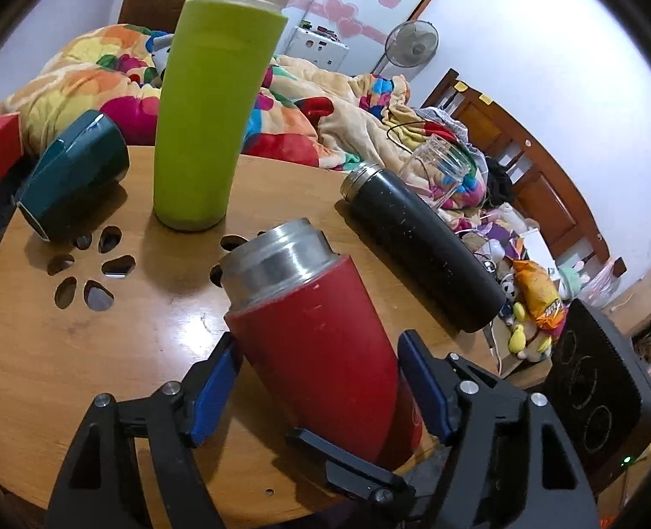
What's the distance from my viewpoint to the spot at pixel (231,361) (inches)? 3.9 in
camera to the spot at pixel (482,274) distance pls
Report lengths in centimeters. 23.0 cm
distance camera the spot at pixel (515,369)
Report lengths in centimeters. 68.1 cm
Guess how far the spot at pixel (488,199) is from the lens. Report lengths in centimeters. 88.2 cm
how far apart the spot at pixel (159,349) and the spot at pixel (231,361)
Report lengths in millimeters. 68 mm
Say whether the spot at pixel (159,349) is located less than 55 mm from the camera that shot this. no
